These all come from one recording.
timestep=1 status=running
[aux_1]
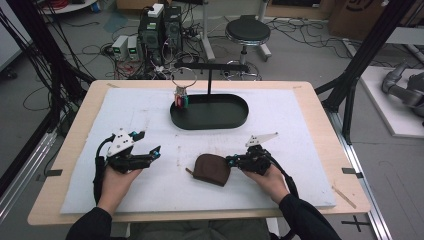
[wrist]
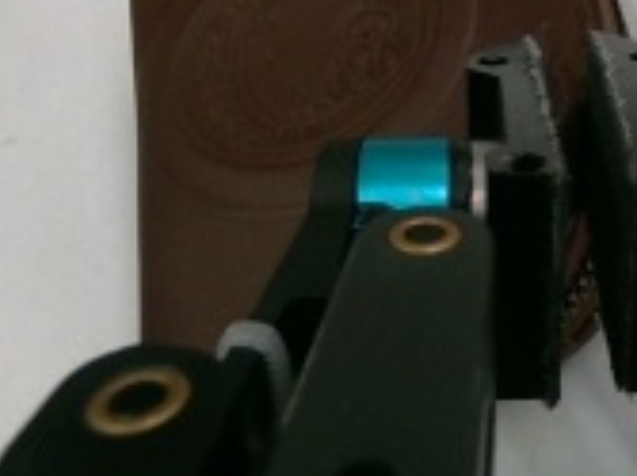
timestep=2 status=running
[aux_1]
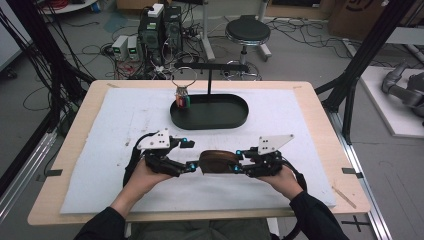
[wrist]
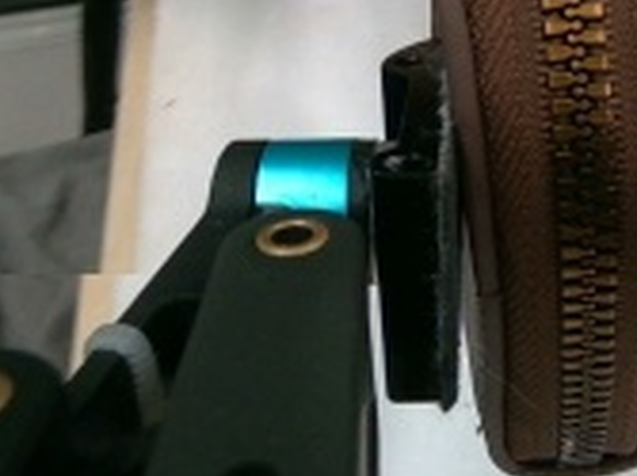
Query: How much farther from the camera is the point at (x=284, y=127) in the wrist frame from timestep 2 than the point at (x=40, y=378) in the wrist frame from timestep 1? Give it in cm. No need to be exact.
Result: 9 centimetres.
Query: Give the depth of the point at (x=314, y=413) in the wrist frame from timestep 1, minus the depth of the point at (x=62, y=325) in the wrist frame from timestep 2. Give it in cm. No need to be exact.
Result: -30 centimetres.
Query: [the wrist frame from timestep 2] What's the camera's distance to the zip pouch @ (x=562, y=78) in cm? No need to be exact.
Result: About 9 centimetres.
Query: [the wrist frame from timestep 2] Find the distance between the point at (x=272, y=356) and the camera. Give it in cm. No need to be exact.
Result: About 6 centimetres.
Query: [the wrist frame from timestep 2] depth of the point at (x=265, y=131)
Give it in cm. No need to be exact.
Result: About 26 centimetres.
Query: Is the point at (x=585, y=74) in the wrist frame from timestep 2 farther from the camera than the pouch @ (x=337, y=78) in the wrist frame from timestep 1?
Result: No.
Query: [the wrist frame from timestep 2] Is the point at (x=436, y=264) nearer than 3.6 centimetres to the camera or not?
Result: No.
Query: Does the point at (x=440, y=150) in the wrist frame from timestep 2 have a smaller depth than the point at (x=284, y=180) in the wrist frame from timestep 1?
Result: Yes.
